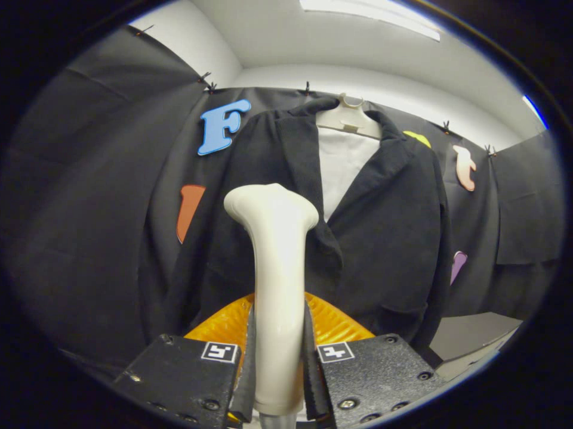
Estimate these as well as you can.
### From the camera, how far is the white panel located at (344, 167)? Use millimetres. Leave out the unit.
280

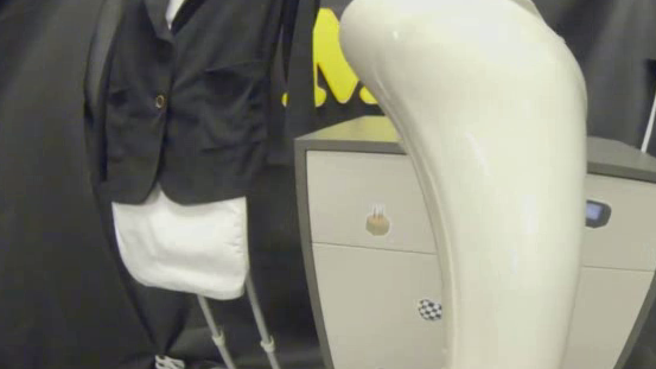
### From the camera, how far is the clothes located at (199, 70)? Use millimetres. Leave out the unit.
610

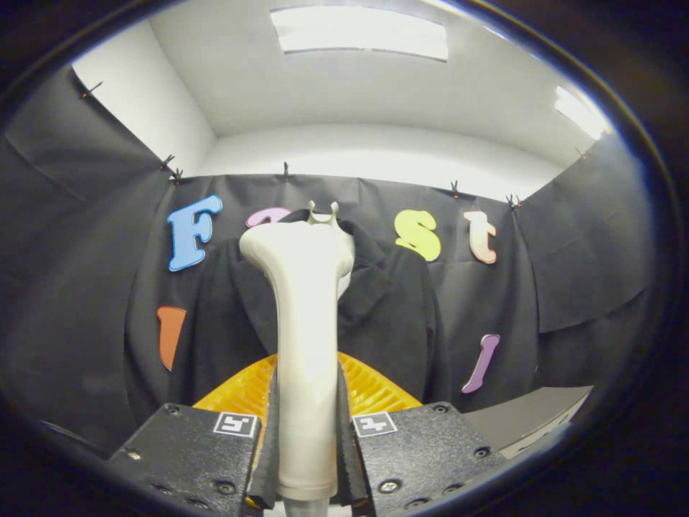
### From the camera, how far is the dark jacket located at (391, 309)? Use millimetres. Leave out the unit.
344

